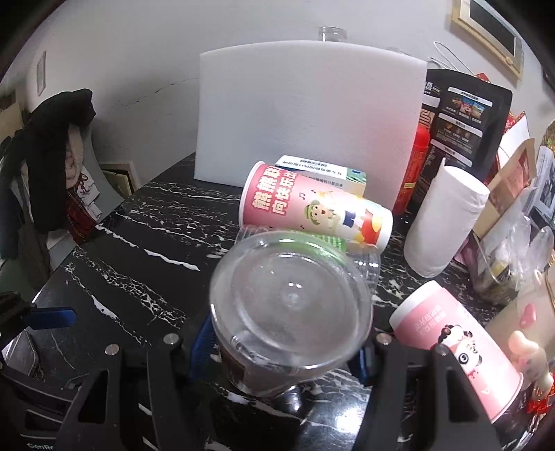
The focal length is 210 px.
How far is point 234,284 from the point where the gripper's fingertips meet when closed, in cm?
5.6

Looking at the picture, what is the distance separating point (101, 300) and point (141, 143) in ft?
2.340

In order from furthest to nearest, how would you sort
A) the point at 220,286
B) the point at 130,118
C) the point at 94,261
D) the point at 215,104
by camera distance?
1. the point at 130,118
2. the point at 215,104
3. the point at 94,261
4. the point at 220,286

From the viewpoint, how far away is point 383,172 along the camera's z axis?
0.836ft

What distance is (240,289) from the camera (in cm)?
7.8

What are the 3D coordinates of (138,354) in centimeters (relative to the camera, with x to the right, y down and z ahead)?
(-5.8, 4.8, 6.6)

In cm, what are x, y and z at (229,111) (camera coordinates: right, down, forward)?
(-7.5, -20.5, 29.3)

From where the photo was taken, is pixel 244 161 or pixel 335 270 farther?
pixel 244 161

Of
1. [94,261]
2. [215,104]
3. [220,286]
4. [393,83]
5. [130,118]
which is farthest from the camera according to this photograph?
[130,118]

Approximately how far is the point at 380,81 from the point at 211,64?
259mm

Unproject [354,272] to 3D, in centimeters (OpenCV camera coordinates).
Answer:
(3.6, 1.5, 9.2)

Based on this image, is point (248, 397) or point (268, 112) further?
point (268, 112)

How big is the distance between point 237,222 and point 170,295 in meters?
0.135

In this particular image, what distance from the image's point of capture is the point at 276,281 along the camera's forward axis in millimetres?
80

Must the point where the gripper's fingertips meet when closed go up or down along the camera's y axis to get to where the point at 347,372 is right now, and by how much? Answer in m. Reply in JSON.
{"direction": "down", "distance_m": 0.077}

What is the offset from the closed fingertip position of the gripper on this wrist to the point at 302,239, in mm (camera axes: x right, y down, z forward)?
(11, -36, -36)

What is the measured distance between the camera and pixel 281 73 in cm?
22.8

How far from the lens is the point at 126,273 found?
0.214 m

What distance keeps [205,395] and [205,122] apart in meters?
0.385

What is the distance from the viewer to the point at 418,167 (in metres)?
0.249

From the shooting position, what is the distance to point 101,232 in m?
0.267

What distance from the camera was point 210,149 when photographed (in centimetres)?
34.2

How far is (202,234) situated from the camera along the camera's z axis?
271 mm

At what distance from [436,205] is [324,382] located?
0.214 m

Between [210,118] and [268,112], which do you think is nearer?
[268,112]

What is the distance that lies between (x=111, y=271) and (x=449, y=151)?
0.506 metres

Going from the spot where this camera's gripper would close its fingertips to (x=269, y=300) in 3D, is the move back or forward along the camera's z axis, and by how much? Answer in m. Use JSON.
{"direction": "back", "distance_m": 0.054}
